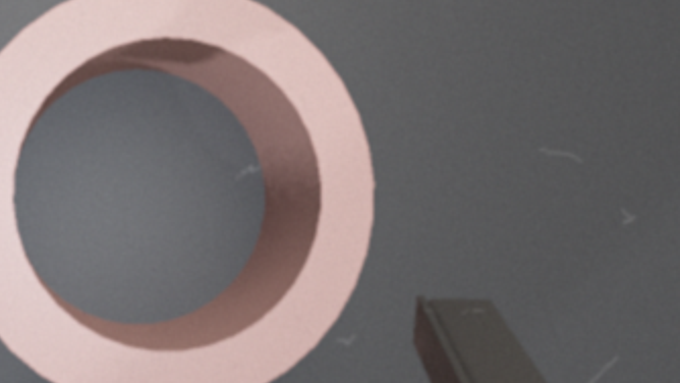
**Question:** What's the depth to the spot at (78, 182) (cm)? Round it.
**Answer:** 23 centimeters

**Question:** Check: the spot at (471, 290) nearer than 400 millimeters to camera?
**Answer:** yes

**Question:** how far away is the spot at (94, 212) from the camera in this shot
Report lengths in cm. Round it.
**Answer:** 23 centimeters

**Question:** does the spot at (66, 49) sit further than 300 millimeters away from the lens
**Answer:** no

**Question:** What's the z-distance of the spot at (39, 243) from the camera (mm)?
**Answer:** 228 millimeters

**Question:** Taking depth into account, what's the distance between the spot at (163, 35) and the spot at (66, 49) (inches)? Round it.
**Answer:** 1 inch

